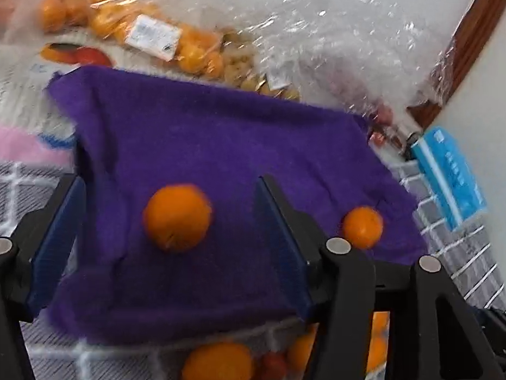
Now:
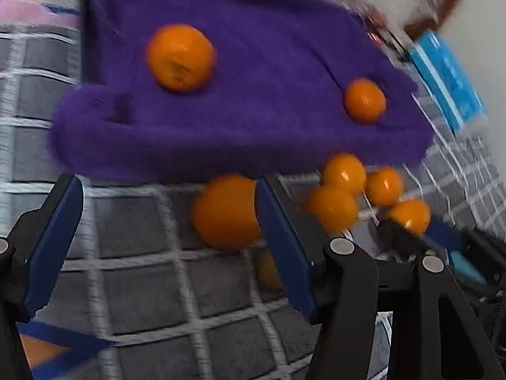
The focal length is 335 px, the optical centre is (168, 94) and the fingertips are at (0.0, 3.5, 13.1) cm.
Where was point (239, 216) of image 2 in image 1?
out of view
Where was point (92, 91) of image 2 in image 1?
[87, 276]
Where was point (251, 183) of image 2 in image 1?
[241, 349]
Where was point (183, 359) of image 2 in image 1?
out of view
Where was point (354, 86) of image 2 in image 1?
[352, 215]
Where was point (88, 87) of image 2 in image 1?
[84, 271]
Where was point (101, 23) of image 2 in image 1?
[97, 167]
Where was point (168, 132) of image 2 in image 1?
[162, 312]
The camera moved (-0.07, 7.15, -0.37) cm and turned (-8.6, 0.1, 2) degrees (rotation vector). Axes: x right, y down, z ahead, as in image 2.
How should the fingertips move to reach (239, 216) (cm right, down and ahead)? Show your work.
In image 1: out of view, so can't triangulate
Depth by eye ≈ 15.0 cm
Right of the camera ≈ 3.4 cm
Down from the camera ≈ 5.8 cm
Offset = (right, down, depth) - fingertips = (3.4, 5.8, 15.0) - (0.0, 3.5, 13.1) = (3.4, 2.3, 1.9) cm
Between the fingers? no
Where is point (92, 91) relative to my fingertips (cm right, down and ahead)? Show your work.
In image 1: (87, 276)
Lens distortion: too large to triangulate
Depth by eye ≈ 16.1 cm
Right of the camera = (x - centre x) · depth / focal length = (92 - 168) · 16.1 / 335 = -3.7 cm
Down from the camera = (y - centre y) · depth / focal length = (91 - 94) · 16.1 / 335 = -0.1 cm
Offset = (right, down, depth) - fingertips = (-3.7, -0.1, 16.1) - (0.0, 3.5, 13.1) = (-3.7, -3.6, 3.0) cm
Between the fingers? no
